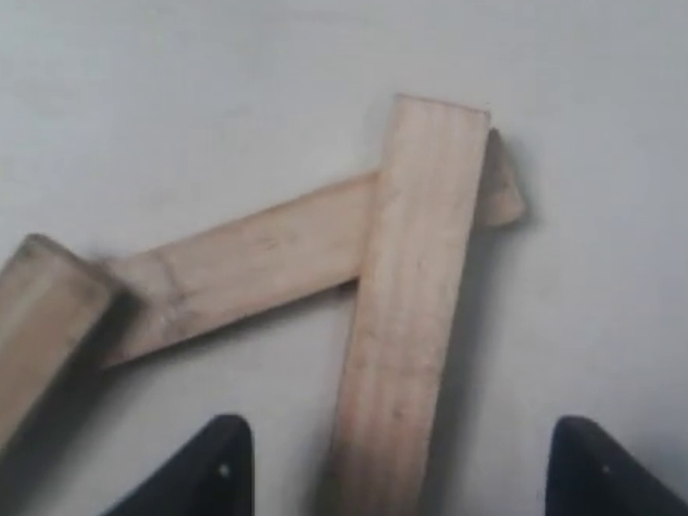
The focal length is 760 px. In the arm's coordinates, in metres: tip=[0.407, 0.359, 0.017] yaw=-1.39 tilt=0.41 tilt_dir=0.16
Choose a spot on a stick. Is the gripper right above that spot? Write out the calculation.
Stick: pixel (430, 174)
Where the gripper would land: (404, 462)
Offset right in the image ≈ 0.003 m
Offset up in the image ≈ 0.050 m
Image right, in the arm's axes = (cos(yaw), sin(yaw)) = (cos(-1.39), sin(-1.39)) = (0.180, -0.984)
Image up, in the arm's axes = (-sin(yaw), cos(yaw)) = (0.984, 0.180)
Move = offset right · image right + offset up · image up = 0.003 · (0.180, -0.984) + 0.050 · (0.984, 0.180) = (0.050, 0.006) m
Target = tip + move = (0.407, 0.359) + (0.050, 0.006) = (0.457, 0.365) m
Distance to move = √(0.050² + 0.006²) = 0.050 m
Lined up (within 0.02 m)? 0.050 ≥ 0.02, so no
